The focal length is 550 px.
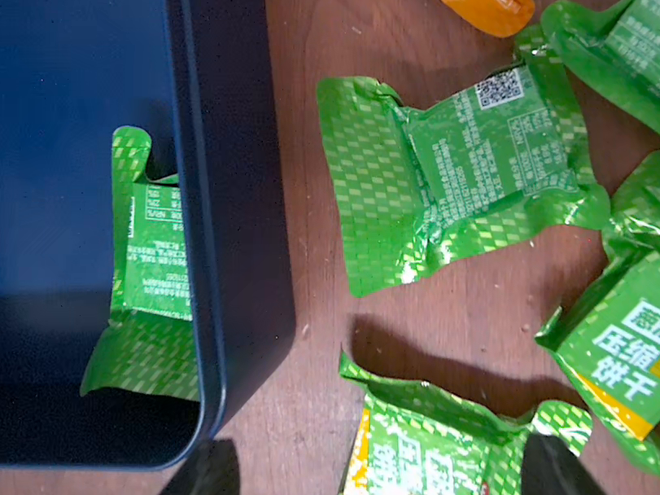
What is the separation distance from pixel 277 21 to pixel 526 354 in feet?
0.447

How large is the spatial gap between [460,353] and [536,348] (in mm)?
25

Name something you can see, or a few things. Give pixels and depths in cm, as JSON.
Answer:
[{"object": "box", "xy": [237, 103], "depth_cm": 16.7}, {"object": "green packet", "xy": [423, 484], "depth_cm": 18.0}]

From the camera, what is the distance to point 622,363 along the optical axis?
15.2cm

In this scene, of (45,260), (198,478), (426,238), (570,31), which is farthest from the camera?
(45,260)

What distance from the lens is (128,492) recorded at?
0.797ft

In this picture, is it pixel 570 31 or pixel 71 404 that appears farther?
pixel 71 404

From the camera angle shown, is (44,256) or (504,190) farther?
(44,256)

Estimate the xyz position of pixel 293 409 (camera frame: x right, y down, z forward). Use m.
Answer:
(-0.012, 0.053, 0.212)

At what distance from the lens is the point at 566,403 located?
0.578 ft

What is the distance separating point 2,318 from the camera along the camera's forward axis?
0.806 ft

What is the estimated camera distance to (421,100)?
177mm

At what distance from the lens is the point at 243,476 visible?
22.3cm

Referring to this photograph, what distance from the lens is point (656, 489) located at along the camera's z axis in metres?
0.176

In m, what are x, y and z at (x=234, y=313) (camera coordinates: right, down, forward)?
(-0.026, 0.016, 0.164)

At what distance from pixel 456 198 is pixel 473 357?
0.054 m

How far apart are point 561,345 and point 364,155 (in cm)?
7.8

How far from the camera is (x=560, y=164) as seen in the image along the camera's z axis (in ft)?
0.498
